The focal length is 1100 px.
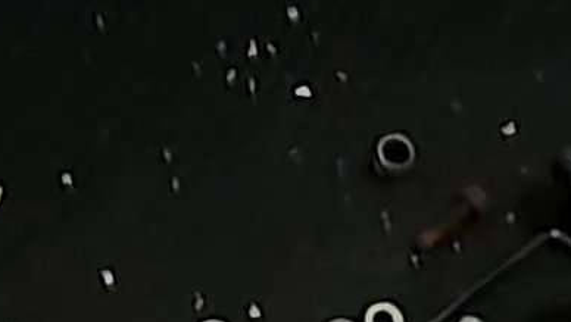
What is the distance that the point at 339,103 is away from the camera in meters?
0.388

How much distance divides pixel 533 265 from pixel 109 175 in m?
0.141

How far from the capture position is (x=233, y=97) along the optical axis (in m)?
0.384

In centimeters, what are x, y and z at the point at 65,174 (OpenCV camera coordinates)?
(-7.3, 0.4, 36.4)

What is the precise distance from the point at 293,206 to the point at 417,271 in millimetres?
45

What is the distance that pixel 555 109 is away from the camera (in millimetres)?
393

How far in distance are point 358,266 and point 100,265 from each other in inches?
3.27

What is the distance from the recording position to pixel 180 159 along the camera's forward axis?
372 millimetres

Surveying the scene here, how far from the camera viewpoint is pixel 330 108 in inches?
15.23

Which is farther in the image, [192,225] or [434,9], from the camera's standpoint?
[434,9]

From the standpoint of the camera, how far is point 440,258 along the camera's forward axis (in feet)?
1.203

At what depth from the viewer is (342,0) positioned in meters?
0.405

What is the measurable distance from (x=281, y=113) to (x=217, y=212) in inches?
1.72

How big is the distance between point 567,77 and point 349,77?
75mm

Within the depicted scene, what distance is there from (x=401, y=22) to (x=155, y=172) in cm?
10.6

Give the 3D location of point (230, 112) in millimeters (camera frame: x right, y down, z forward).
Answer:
(-19, -17, 382)

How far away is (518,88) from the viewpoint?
15.58 inches

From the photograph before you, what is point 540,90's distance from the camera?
395 millimetres

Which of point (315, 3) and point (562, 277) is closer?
point (562, 277)

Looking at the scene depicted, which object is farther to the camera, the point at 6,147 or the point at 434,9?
the point at 434,9

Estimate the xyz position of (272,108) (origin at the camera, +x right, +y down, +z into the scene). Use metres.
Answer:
(-0.004, -0.018, 0.385)
